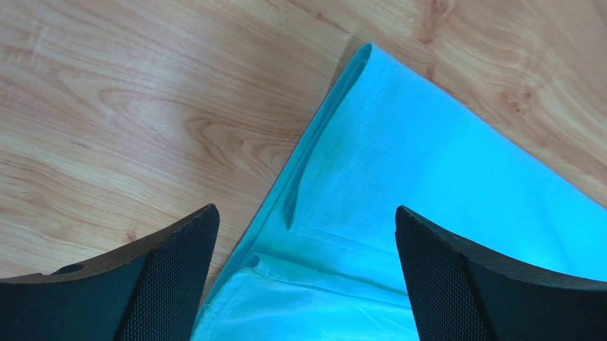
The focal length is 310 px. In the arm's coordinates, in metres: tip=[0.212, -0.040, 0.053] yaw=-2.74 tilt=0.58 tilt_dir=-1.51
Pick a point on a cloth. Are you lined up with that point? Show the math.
Cloth: pixel (397, 148)
Spot straight below the gripper: (290, 180)
Gap right in the picture ≈ 0.068 m
Gap up in the picture ≈ 0.018 m
Picture right, in the arm's axes = (cos(yaw), sin(yaw)) = (cos(-2.74), sin(-2.74)) = (-0.920, -0.391)
Picture up, in the arm's axes = (-sin(yaw), cos(yaw)) = (0.391, -0.920)
Move = gap right × picture right + gap up × picture up = 0.068 × (-0.920, -0.391) + 0.018 × (0.391, -0.920) = (-0.056, -0.043) m
Goal = tip + move = (0.212, -0.040) + (-0.056, -0.043) = (0.156, -0.083) m
Distance to move = √((-0.056)² + (-0.043)²) = 0.071 m
Lined up (within 0.02 m)? 0.071 ≥ 0.02, so no
